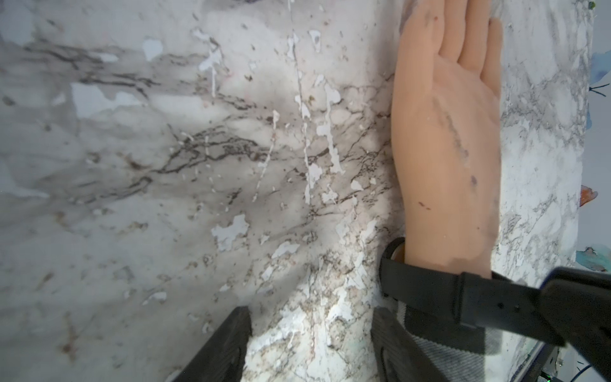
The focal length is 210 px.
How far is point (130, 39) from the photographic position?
0.072 meters

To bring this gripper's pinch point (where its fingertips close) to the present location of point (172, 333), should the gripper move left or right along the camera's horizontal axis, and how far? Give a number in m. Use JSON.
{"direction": "left", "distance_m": 0.054}

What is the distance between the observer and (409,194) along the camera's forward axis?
118 millimetres

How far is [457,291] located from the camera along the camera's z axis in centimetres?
10.4

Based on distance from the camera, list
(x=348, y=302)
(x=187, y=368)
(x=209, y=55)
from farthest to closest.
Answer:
1. (x=348, y=302)
2. (x=209, y=55)
3. (x=187, y=368)

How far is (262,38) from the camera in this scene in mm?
94

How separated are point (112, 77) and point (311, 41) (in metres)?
0.083

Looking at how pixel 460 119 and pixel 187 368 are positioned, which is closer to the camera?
pixel 187 368

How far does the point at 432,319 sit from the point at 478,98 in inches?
4.67

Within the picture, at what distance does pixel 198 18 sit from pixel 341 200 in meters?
0.099

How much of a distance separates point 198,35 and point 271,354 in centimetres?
13.6

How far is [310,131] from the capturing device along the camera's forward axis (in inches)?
4.28

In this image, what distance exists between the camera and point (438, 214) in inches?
4.42

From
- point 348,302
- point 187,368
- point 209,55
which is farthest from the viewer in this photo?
point 348,302

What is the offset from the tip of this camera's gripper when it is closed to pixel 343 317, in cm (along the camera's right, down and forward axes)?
(2.1, 1.9, 3.4)

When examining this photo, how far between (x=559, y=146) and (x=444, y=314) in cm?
40.7

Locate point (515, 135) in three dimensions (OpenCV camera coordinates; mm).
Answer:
(232, -63, 239)

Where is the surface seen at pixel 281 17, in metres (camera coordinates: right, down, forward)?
(-0.012, -0.075, 0.097)

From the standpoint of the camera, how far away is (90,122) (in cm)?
6.9

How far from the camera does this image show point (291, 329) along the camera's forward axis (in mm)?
111

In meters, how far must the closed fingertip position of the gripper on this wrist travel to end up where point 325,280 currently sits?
0.027

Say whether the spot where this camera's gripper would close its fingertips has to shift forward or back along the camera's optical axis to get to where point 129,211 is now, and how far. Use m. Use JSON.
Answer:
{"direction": "back", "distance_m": 0.020}

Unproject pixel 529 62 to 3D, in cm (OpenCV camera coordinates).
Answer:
(25.1, -14.2, 24.3)

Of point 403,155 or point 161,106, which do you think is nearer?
point 161,106

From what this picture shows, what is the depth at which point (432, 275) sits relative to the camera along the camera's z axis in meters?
0.109

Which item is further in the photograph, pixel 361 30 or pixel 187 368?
pixel 361 30

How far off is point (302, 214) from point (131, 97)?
0.262 feet
